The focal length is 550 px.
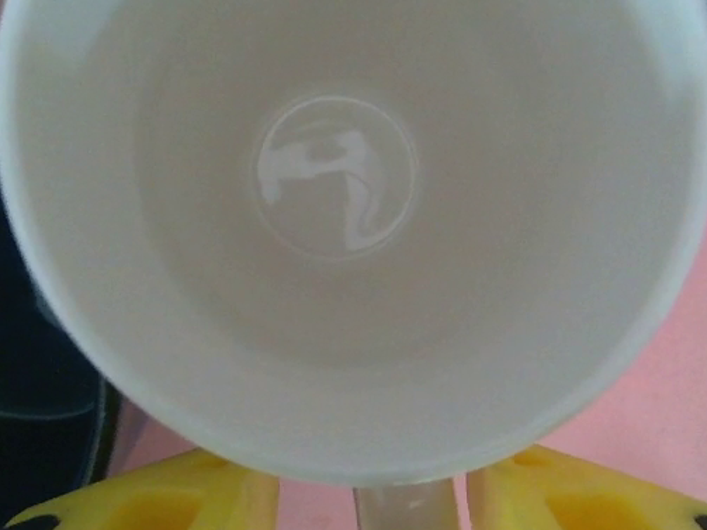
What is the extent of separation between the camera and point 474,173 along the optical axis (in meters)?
0.102

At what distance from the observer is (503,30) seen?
0.083 meters

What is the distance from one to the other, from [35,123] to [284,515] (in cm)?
14.5

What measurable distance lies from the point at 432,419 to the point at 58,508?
0.046 metres

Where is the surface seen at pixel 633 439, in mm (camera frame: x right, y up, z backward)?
(92, -57, -178)

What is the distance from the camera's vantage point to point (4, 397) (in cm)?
15.9

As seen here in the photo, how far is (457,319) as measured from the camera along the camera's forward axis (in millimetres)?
83

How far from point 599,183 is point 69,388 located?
151mm

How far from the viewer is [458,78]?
0.100m

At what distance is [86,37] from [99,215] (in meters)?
0.021

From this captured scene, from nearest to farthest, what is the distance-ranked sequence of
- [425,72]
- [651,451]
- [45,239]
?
[45,239] < [425,72] < [651,451]

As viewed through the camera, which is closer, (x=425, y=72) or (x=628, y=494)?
(x=628, y=494)

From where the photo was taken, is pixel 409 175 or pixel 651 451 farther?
pixel 651 451

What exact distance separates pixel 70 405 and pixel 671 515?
0.154 meters

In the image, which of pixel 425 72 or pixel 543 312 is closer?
pixel 543 312

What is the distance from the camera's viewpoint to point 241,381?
0.068 metres

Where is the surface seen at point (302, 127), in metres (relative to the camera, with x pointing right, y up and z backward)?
(-0.012, 0.032, -0.126)

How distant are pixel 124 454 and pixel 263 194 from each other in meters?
0.094

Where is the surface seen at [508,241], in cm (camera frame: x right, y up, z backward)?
(2.5, 0.4, -8.8)

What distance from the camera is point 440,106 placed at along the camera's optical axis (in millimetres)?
108

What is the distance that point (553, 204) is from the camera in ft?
0.263

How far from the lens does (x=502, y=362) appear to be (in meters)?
0.068

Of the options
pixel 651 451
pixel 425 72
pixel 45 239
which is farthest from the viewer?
pixel 651 451
